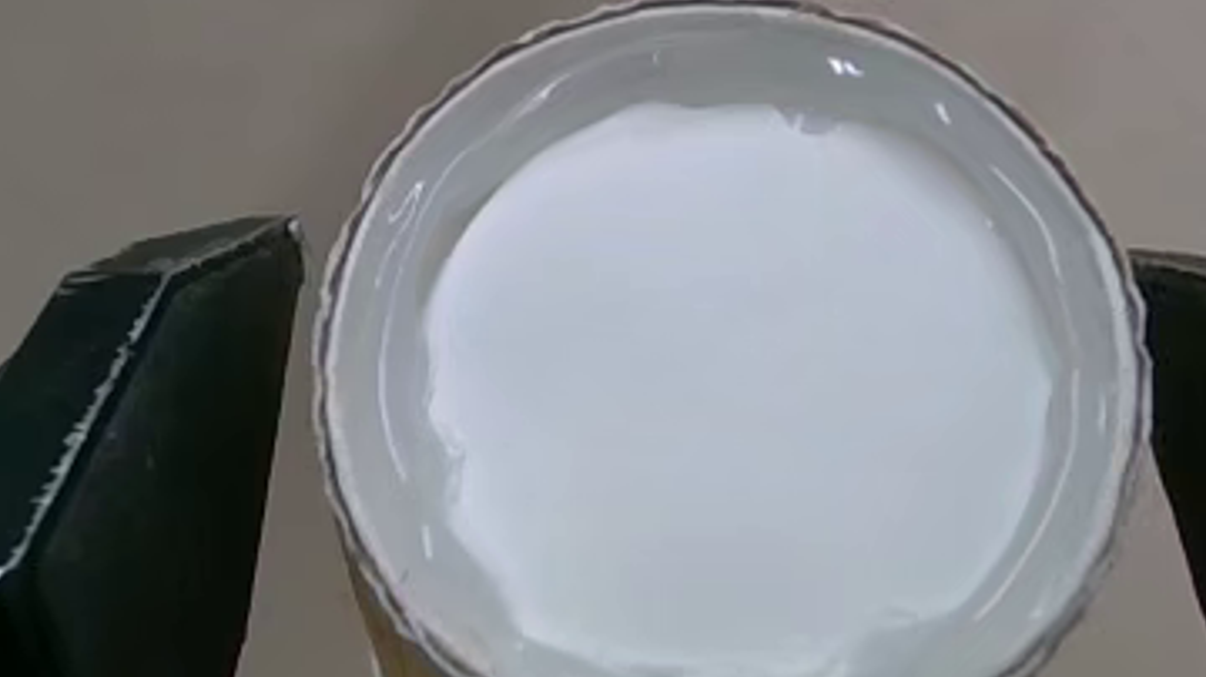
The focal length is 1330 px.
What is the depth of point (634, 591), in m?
0.079
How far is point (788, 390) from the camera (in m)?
0.086
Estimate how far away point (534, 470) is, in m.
0.084
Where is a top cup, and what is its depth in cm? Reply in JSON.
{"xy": [731, 370], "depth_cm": 8.7}
